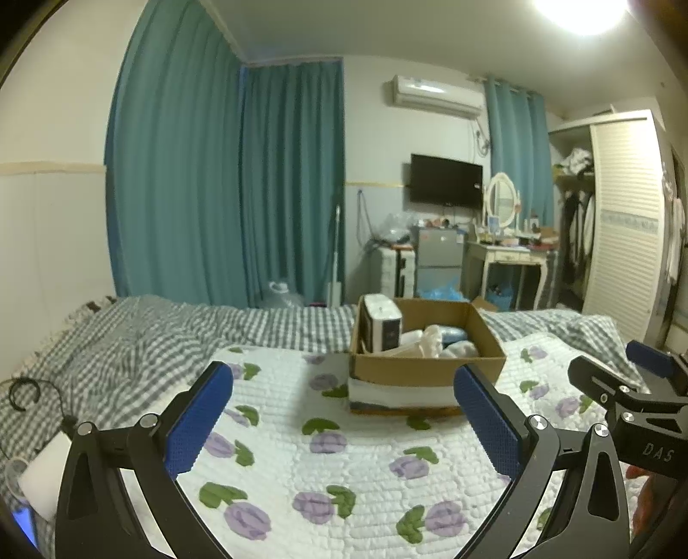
Which is farther away in this picture, the spot at <359, 82> or the spot at <118, 294>? Answer in a sentence.
The spot at <359, 82> is farther.

Need depth of the spot at <530, 184> from the camera. Report lengths in centimetres. Answer in a sentence.
The spot at <530, 184> sits about 207 cm away.

Length of the straight line joining the spot at <359, 82> and the spot at <118, 294>? Report lengths in centimetres. Answer in a sentence.
That's roughly 247 cm.

Is it the spot at <324, 518> or the spot at <408, 333> that's farther from the camera? Answer in a sentence.
It's the spot at <408, 333>.

Is it more than 4 cm from the camera to the spot at <489, 435>? Write 1 for yes and 0 for no.
1

Is the spot at <313, 120> in excess of 84 cm from the lens? Write 1 for yes and 0 for no.
1

